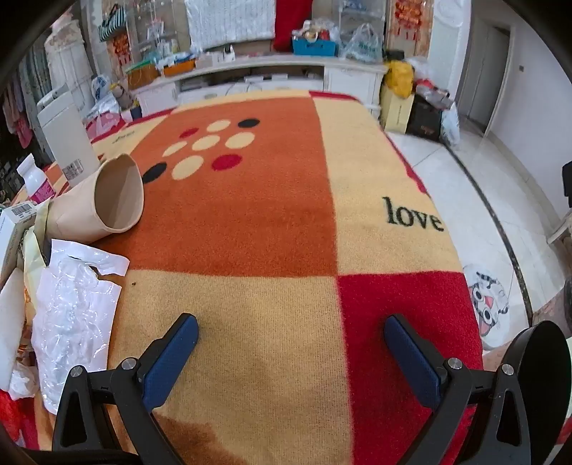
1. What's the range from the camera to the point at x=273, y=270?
0.124 m
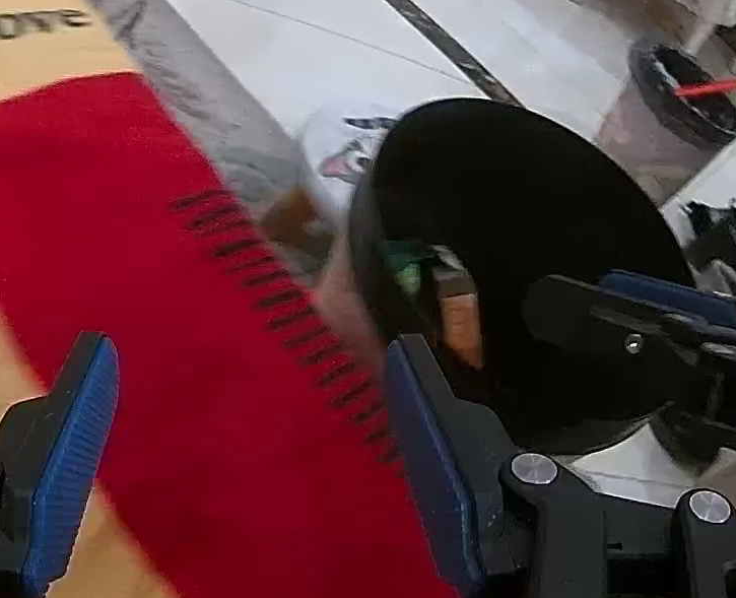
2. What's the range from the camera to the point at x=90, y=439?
0.096 m
